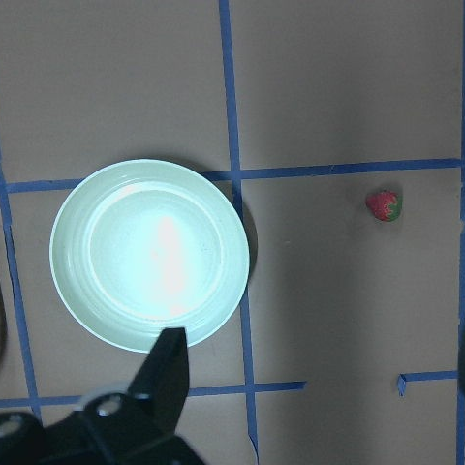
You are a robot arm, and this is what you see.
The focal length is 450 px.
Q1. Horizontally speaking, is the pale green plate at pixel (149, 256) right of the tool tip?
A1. No

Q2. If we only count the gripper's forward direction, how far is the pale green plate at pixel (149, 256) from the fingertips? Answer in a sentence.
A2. The fingertips would come level with the pale green plate at pixel (149, 256) after a forward move of 301 millimetres.

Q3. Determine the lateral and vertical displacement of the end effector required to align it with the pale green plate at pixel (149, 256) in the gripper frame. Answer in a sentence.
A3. In the gripper's own frame, pointing the fingers straight at the pale green plate at pixel (149, 256) calls for a shift of 162 millimetres left and 51 millimetres down.

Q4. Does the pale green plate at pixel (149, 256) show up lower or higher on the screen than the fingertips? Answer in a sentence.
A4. In the frame, the pale green plate at pixel (149, 256) appears higher than the fingertips.

